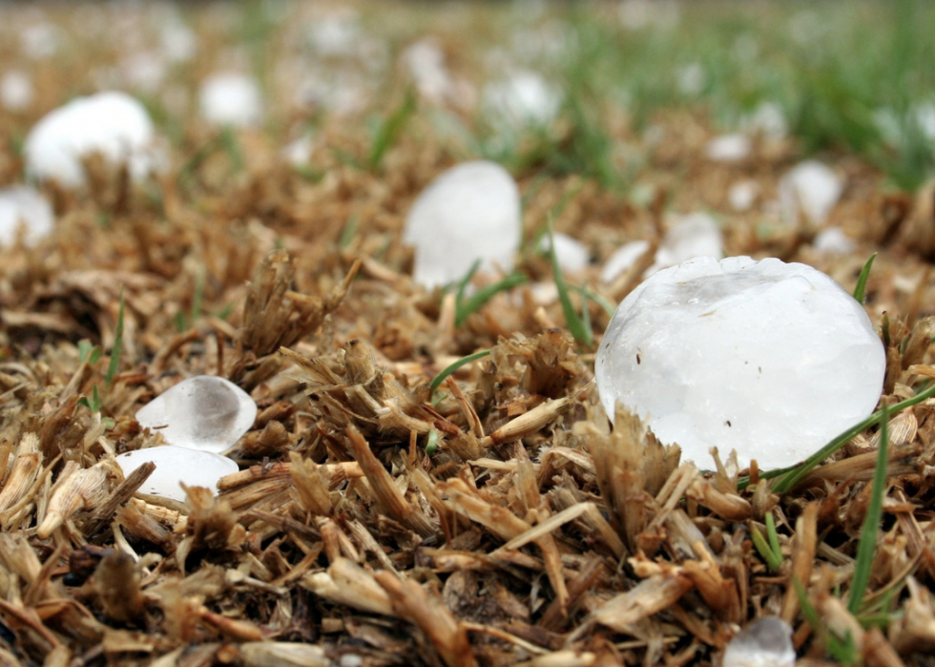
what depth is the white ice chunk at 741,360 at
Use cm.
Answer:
About 17.7 centimeters
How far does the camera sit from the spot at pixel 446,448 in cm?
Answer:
About 20.1 centimeters
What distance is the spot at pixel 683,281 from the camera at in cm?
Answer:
About 18.9 centimeters
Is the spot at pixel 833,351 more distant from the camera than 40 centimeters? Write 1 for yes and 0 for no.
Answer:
0
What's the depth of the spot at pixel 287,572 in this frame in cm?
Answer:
About 18.2 centimeters
